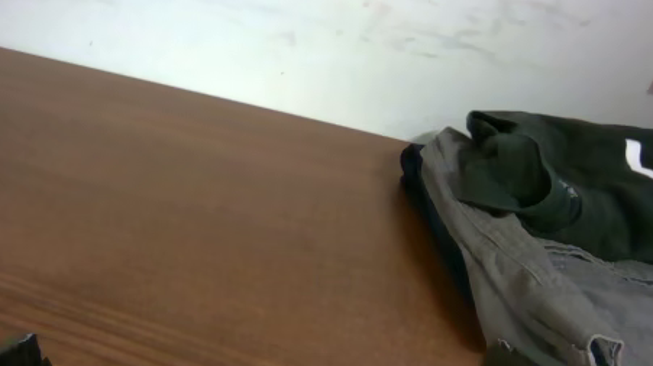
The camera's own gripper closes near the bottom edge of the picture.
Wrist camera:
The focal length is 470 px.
### Along the direction of approach, how far does the grey garment seen at (650, 349) lie ahead of the tips? No need to be exact. Say it as you would aloud.
one hundred fifty-three millimetres

### The black garment seen at (605, 187) is to the right of the end effector, true?
yes

### Teleop check — nudging the hand 510 millimetres forward, would it still be short of the black garment seen at (605, 187)?
no

